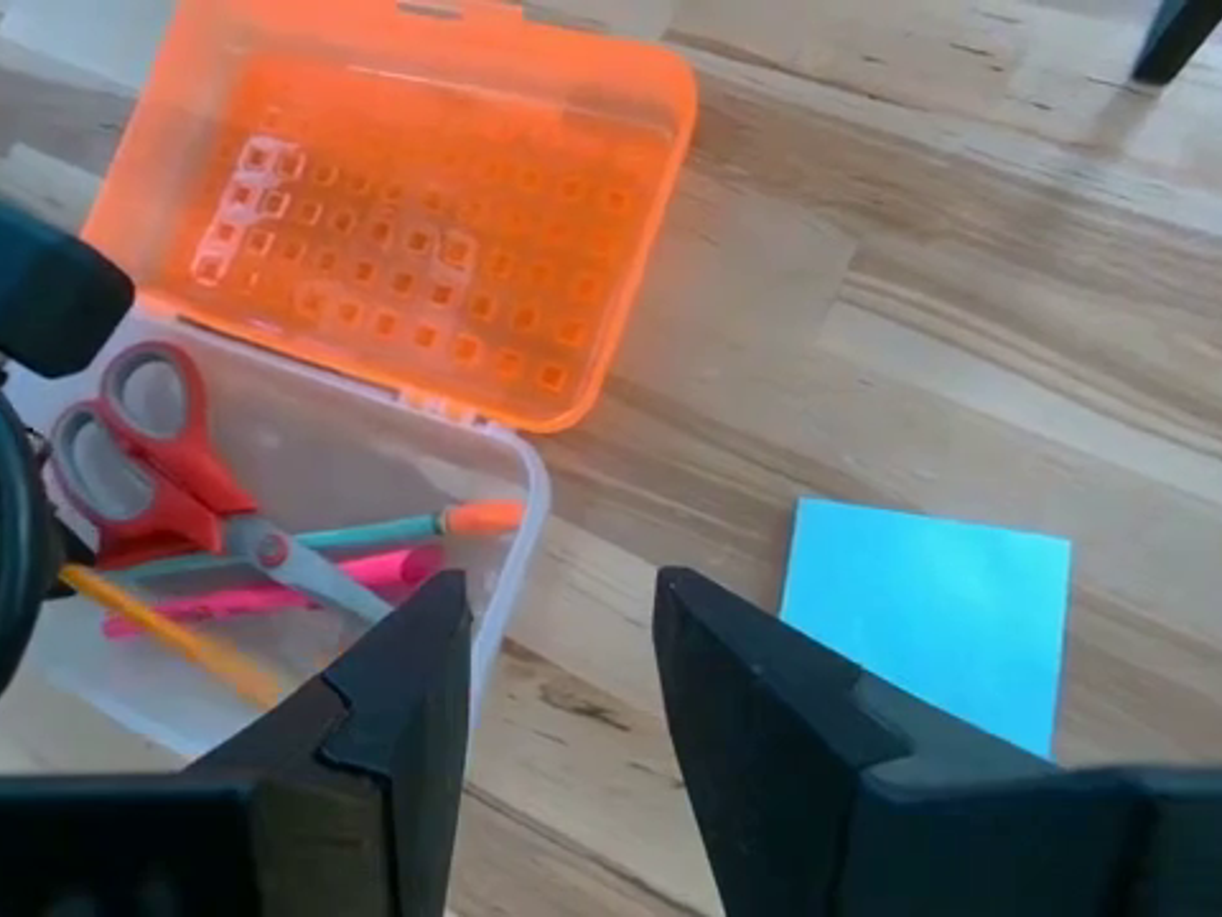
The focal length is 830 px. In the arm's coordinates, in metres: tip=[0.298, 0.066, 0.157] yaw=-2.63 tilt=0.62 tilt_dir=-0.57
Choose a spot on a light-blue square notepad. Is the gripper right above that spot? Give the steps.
Light-blue square notepad: at (930, 612)
Going straight down, the gripper lands at: (696, 605)
Offset right in the picture ≈ 0.069 m
Offset up in the picture ≈ -0.002 m
Picture right, in the arm's axes = (cos(yaw), sin(yaw)) = (cos(-2.63), sin(-2.63)) = (-0.872, -0.490)
Picture up, in the arm's axes = (-sin(yaw), cos(yaw)) = (0.490, -0.872)
Move = offset right × picture right + offset up × picture up = 0.069 × (-0.872, -0.490) + (-0.002) × (0.490, -0.872) = (-0.061, -0.032) m
Goal = tip + move = (0.298, 0.066) + (-0.061, -0.032) = (0.237, 0.034) m
Length of the move = √((-0.061)² + (-0.032)²) = 0.069 m
Lined up (within 0.02 m)? 0.069 ≥ 0.02, so no
